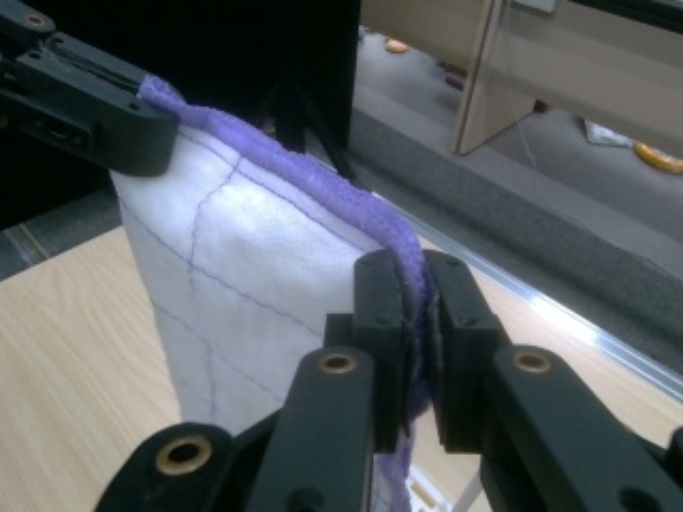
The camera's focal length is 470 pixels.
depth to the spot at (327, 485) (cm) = 4.6
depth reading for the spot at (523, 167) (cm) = 176.5
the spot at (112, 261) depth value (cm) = 52.4
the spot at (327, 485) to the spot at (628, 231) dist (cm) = 178.1
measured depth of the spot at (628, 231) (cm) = 152.9
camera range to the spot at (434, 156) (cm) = 179.2
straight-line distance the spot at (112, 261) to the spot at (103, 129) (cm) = 43.8
